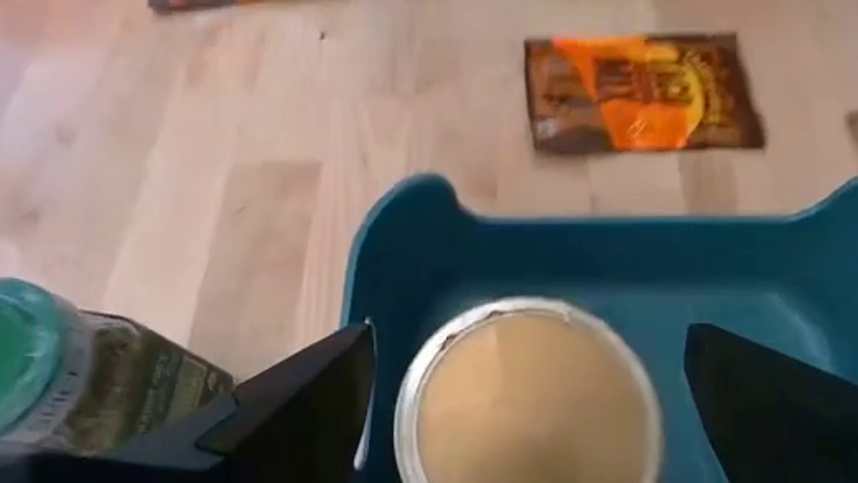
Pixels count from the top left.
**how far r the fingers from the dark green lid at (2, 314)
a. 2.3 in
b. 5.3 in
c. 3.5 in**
b

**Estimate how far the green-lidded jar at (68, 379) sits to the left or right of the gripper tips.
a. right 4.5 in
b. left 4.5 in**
b

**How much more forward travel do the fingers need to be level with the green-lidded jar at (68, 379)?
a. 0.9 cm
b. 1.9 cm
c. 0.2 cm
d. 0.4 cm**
b

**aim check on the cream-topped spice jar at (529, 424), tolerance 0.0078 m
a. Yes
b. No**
b

